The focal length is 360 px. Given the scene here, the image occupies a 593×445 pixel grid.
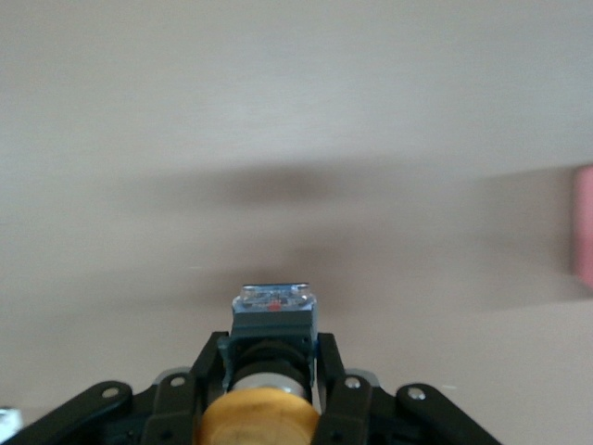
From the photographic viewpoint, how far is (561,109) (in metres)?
0.267

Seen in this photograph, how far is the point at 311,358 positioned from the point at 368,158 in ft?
0.563

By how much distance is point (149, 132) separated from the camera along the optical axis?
0.262 metres

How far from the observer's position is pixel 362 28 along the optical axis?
25.3 cm

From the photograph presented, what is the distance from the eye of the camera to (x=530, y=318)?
0.981ft

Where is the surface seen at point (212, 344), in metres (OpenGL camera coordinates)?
(-0.035, -0.048, -0.144)

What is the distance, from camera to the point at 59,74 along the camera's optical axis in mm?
253

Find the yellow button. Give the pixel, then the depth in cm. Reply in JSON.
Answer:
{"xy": [258, 422], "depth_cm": 9.9}

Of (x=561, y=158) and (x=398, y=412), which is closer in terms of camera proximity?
(x=398, y=412)

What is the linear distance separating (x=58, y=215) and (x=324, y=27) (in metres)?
0.243

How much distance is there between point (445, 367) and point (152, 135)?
30.3 centimetres

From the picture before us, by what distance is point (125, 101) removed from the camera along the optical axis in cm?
25.8

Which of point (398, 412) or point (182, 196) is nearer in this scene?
point (398, 412)

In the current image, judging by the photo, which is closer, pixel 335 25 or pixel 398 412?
pixel 398 412

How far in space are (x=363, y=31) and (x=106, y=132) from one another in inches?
7.89

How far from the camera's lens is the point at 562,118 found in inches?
10.57

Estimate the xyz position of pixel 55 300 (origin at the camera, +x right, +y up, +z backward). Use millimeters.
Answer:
(-196, -62, -285)

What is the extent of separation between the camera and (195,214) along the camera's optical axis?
0.902 feet
